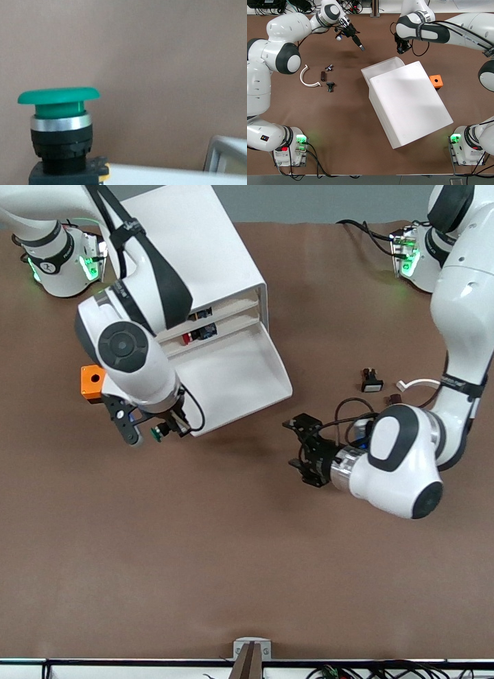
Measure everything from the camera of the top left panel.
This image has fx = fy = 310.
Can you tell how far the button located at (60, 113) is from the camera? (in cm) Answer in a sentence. That's 14.0 centimeters.
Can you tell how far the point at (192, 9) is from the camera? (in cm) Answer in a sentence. That's 31.7 centimeters.
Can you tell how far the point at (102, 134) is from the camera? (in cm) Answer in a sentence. That's 32.0 centimeters.
